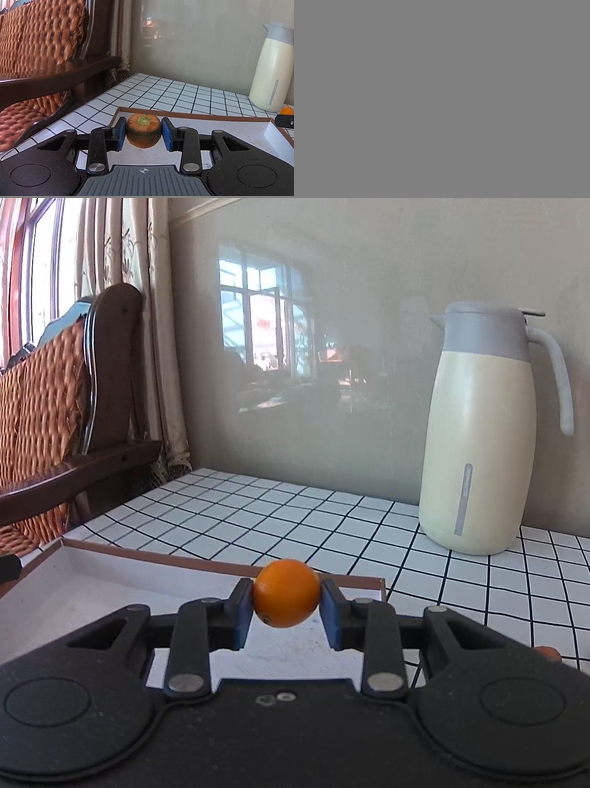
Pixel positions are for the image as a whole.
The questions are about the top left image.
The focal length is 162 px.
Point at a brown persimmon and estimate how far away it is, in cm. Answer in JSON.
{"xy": [143, 130], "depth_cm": 12.5}
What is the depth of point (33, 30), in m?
0.595
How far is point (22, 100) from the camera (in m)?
0.256
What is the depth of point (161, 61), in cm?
63.1
